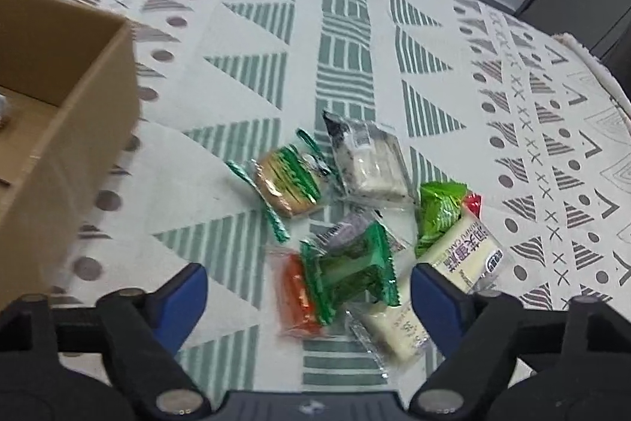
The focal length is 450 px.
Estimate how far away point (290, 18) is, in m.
0.429
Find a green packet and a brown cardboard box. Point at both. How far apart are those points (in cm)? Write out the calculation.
Green packet: at (337, 276), depth: about 24.5 cm
Brown cardboard box: at (61, 57), depth: about 23.7 cm
Offset across the image: about 21.1 cm
Depth offset = 24.5 - 23.7 = 0.8 cm
Distance = sqrt(offset across the image^2 + depth offset^2) = sqrt(21.1^2 + 0.8^2) = 21.1 cm
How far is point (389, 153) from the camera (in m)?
0.332
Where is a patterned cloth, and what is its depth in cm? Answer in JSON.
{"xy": [261, 28], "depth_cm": 40.7}
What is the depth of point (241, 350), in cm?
23.8
